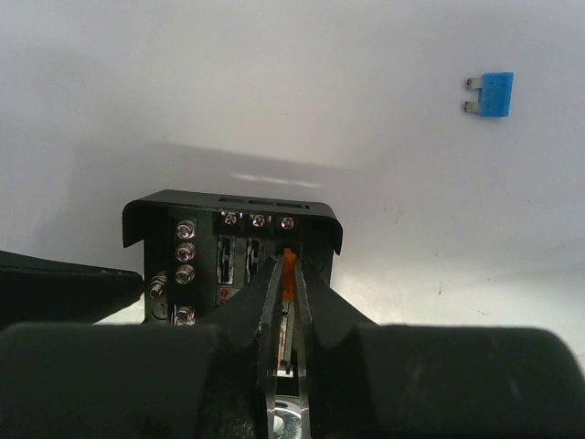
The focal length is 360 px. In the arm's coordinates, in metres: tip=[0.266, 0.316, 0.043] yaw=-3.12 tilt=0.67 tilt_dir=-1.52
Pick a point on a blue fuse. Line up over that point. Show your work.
Blue fuse: at (494, 86)
Going straight down, the gripper lands at: (281, 265)
Error right in the picture ≈ 0.093 m
Error up in the picture ≈ 0.074 m
Picture right, in the arm's axes = (cos(yaw), sin(yaw)) = (cos(-3.12), sin(-3.12)) = (-1.000, -0.022)
Picture up, in the arm's axes = (-sin(yaw), cos(yaw)) = (0.022, -1.000)
Move = error right × picture right + error up × picture up = 0.093 × (-1.000, -0.022) + 0.074 × (0.022, -1.000) = (-0.091, -0.076) m
New position = tip + move = (0.266, 0.316) + (-0.091, -0.076) = (0.175, 0.240) m
Distance to move = √((-0.091)² + (-0.076)²) = 0.119 m
Lined up already (within 0.02 m)? 0.119 ≥ 0.02, so no
